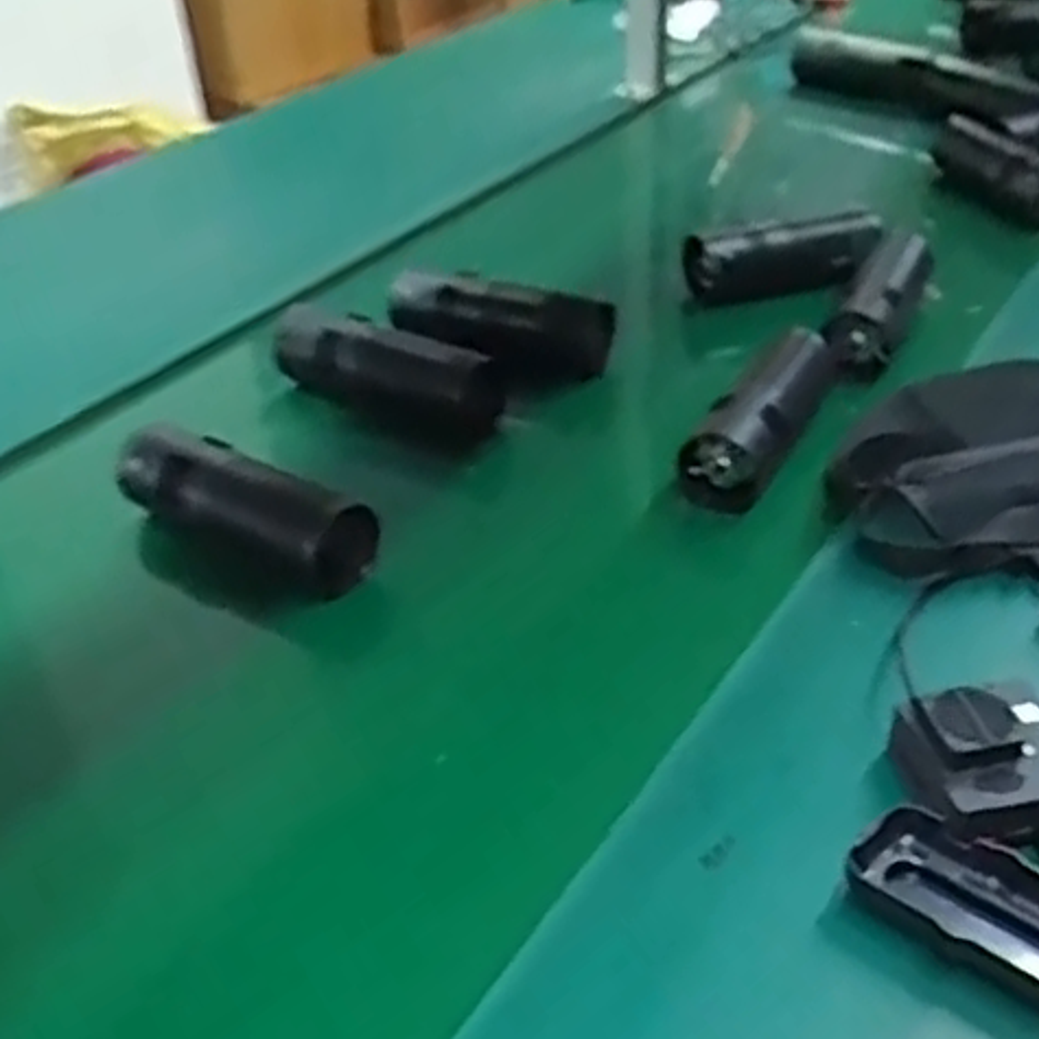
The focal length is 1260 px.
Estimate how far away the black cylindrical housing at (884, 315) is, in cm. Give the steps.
Opposite edges: (924, 236), (840, 370)
Physical span ~ 12.6 cm
Span in the image = sqrt((924 - 840)**2 + (370 - 236)**2) = 158 px
Distance from the camera = focal length * physical span / span in the image = 1260 * 12.6 / 158 = 100.5 cm
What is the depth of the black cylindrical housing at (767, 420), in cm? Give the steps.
Opposite edges: (823, 337), (696, 503)
Physical span ~ 14.3 cm
Span in the image = sqrt((823 - 696)**2 + (503 - 337)**2) = 209 px
Distance from the camera = focal length * physical span / span in the image = 1260 * 14.3 / 209 = 86.2 cm
